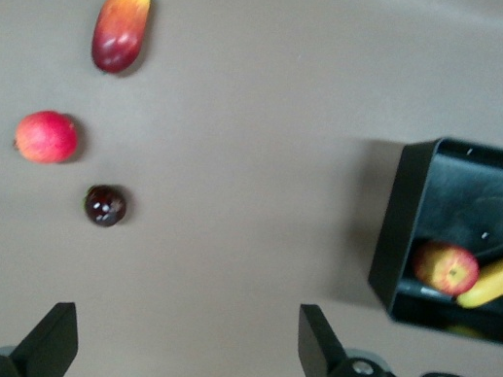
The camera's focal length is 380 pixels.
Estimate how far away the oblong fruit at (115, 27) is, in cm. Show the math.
Physical span ≈ 6.2 cm
Edge pixels: (96, 23), (143, 33)
Span in pixels = √((143 - 96)² + (33 - 23)²) = 48 px
Distance = focal length · physical span / span in pixels = 380 · 6.2 / 48 = 49.1 cm
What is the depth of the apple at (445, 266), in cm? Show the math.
Physical span ≈ 6.4 cm
Edge pixels: (435, 287), (456, 245)
Span in pixels = √((456 - 435)² + (287 - 245)²) = 47 px
Distance = focal length · physical span / span in pixels = 380 · 6.4 / 47 = 51.7 cm
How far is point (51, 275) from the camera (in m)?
0.599
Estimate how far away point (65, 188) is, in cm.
58.1
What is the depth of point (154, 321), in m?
0.600
